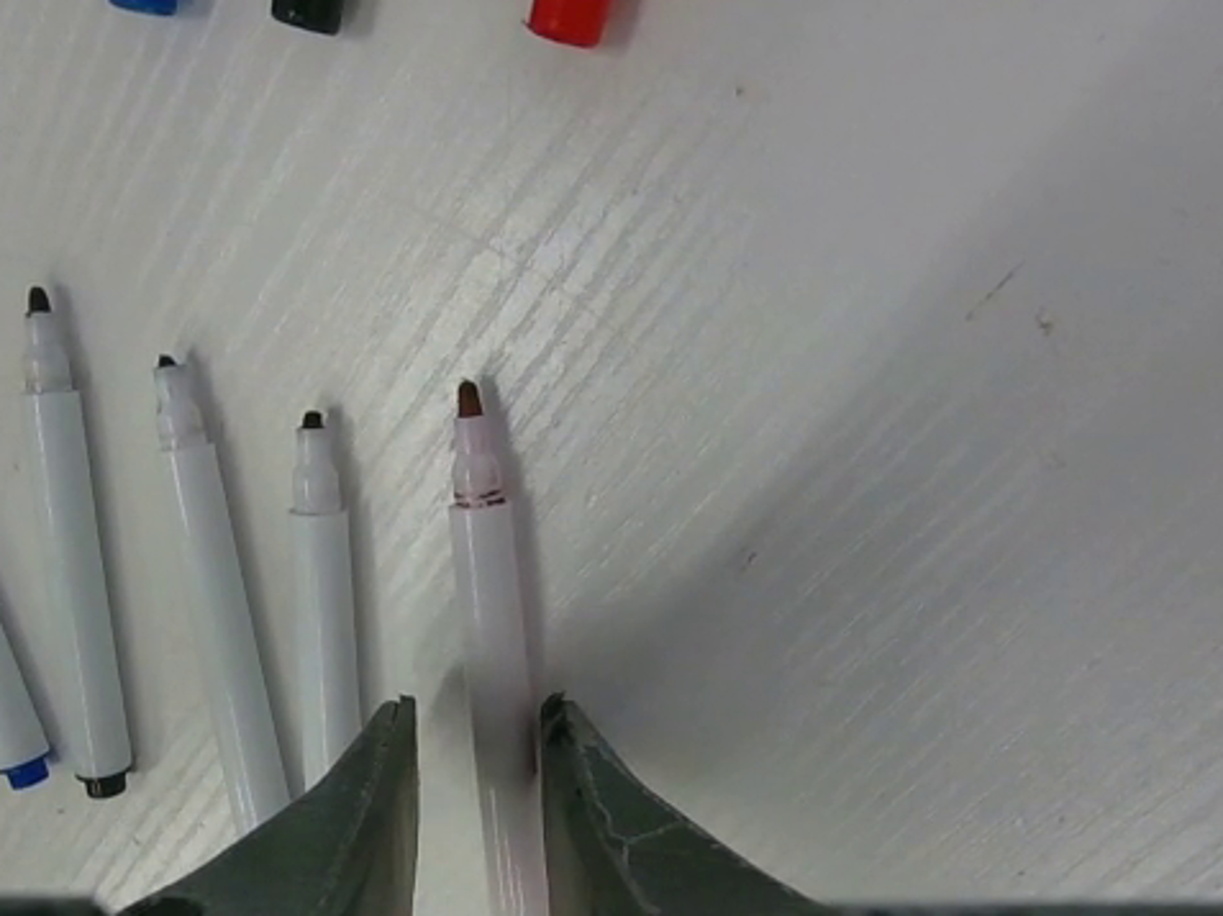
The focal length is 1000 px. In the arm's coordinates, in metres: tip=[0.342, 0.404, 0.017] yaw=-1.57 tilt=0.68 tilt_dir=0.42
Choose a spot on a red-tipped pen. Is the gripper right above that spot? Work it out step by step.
Red-tipped pen: at (490, 601)
Going straight down, the gripper lands at: (487, 708)
Offset right in the image ≈ 0.000 m
Offset up in the image ≈ 0.017 m
Image right, in the arm's axes = (cos(yaw), sin(yaw)) = (cos(-1.57), sin(-1.57)) = (0.001, -1.000)
Image up, in the arm's axes = (-sin(yaw), cos(yaw)) = (1.000, 0.001)
Move = offset right × image right + offset up × image up = 0.000 × (0.001, -1.000) + 0.017 × (1.000, 0.001) = (0.017, 0.000) m
New position = tip + move = (0.342, 0.404) + (0.017, 0.000) = (0.359, 0.404) m
Distance to move = √(0.017² + 0.000²) = 0.017 m
Lined up (within 0.02 m)? 0.017 < 0.02, so yes
